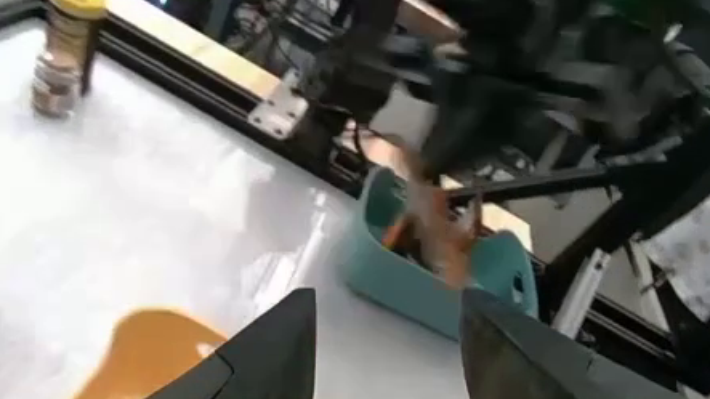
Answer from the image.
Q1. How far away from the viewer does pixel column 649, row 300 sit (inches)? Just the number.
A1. 106.7

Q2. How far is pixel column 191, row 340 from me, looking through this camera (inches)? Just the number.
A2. 13.2

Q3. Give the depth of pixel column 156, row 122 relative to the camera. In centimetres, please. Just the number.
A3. 58.8

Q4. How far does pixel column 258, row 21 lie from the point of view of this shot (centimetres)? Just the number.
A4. 242.7

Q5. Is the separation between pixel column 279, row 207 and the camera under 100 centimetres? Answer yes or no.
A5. Yes

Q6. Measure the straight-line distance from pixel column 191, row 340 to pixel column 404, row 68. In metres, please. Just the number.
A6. 0.251

